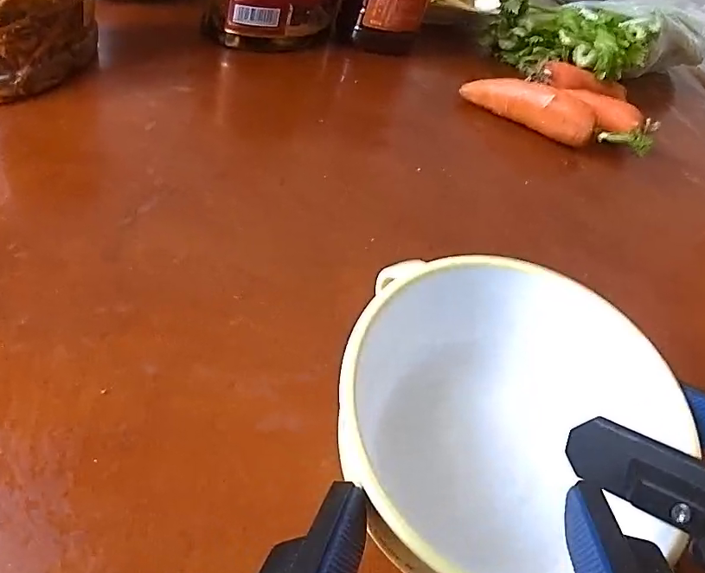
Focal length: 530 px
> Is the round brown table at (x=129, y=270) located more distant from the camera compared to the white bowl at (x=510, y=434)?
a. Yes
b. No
a
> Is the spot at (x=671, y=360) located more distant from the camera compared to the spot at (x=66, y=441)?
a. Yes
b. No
a
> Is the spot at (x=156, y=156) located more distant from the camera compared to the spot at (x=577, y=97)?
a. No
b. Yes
a
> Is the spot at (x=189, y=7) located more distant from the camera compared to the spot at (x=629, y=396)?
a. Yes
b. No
a
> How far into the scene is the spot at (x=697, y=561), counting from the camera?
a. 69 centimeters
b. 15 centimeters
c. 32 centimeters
b
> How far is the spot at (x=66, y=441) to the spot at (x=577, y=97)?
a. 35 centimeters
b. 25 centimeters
a
